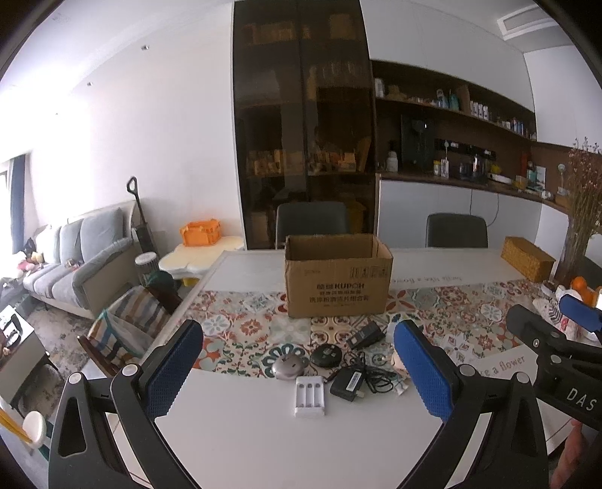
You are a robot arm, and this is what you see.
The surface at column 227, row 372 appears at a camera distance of 15.2 inches.
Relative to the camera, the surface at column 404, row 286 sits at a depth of 24.6 inches.
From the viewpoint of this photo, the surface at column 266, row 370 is 15.5 inches away.
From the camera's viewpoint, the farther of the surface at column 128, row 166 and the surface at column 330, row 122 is the surface at column 128, row 166.
